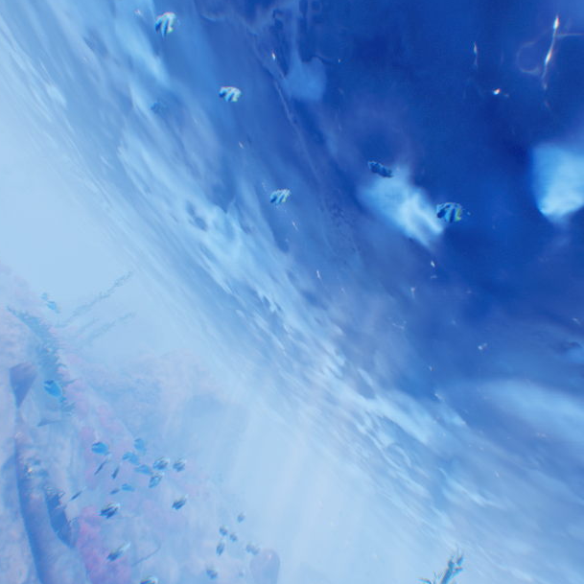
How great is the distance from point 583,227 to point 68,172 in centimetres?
4213

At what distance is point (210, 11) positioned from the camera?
7.58 metres

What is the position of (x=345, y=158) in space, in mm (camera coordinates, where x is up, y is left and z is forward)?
(3402, -1363, 7759)

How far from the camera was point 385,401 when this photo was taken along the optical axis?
1610 centimetres

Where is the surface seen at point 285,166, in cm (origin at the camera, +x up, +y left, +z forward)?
(391, 21, 946)

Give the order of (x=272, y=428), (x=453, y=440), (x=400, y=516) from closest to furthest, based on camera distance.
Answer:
(x=453, y=440)
(x=400, y=516)
(x=272, y=428)

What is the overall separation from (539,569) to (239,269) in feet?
76.0

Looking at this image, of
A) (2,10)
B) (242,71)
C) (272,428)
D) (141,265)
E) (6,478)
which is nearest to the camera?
(242,71)

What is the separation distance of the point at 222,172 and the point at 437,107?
856 centimetres

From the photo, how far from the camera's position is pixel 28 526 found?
1011cm

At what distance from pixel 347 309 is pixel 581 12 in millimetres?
9789

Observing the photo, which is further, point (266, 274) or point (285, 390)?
point (285, 390)

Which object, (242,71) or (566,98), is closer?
(566,98)

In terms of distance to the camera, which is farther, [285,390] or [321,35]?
[285,390]

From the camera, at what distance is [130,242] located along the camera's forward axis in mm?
35170

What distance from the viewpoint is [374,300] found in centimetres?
1093

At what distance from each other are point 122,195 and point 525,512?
31516 mm

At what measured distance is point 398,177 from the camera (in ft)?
23.4

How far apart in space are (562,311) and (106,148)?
24.0m

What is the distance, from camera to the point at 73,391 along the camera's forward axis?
700 inches

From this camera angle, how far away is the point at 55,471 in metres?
12.8

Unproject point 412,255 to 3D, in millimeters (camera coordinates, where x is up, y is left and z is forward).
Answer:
(1002, -3298, 8371)

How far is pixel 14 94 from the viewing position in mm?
26684
